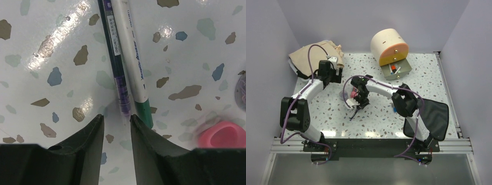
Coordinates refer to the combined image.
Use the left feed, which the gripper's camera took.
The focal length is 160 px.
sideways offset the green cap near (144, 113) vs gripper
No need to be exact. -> About 1 inch to the right, I think.
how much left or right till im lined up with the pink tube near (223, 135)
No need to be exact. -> 4 inches to the right to line up with the pink tube near (223, 135).
